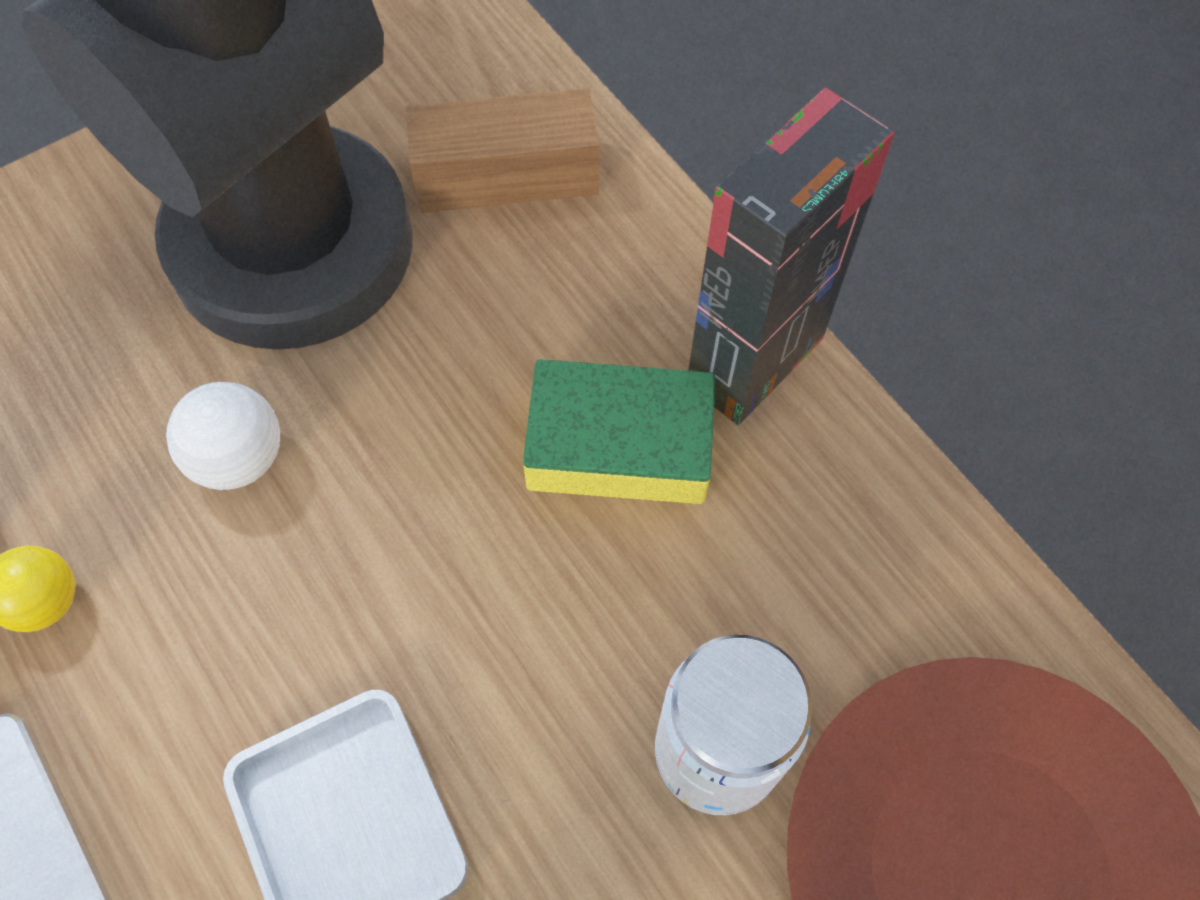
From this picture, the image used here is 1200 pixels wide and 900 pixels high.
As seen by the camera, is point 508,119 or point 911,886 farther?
point 508,119

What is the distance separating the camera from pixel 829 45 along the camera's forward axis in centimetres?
169.9

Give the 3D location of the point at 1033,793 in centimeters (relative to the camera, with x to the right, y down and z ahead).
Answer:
(20.8, 16.5, 54.6)

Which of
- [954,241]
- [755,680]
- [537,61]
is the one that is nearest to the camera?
[755,680]

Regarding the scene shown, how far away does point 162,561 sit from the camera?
0.60 metres

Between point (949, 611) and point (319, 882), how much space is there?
33.8 centimetres

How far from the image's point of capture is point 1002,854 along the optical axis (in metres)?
0.53

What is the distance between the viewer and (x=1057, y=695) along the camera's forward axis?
0.55 metres

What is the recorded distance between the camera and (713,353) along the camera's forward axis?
1.954 feet

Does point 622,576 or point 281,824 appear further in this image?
point 622,576

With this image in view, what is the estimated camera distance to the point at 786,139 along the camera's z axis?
0.50m

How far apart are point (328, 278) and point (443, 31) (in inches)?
9.04

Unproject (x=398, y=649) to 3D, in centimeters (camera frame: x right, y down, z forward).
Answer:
(-10.2, 10.1, 57.9)

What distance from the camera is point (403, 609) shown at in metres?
0.59

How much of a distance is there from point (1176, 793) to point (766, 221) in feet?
1.08

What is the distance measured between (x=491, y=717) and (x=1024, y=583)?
0.935ft

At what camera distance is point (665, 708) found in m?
0.48
